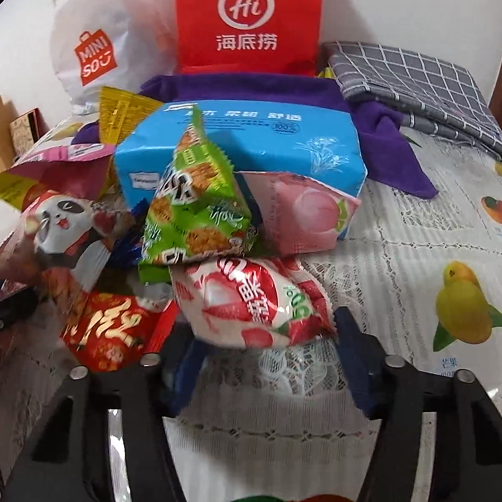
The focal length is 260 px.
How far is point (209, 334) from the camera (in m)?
0.09
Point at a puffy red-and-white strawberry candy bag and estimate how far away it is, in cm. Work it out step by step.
Pixel: (251, 303)
Edges: (251, 348), (252, 259)
Apparent size = sqrt((252 - 251)**2 + (348 - 259)**2) = 89 px
Physical size ~ 3.6 cm
Distance from the camera = focal length * physical size / apparent size = 260 * 3.6 / 89 = 10.5 cm
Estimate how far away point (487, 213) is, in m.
0.20
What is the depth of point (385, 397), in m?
0.06
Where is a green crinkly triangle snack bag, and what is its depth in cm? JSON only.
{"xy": [193, 200], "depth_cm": 9.4}
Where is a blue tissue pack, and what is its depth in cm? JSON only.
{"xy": [243, 150], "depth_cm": 12.8}
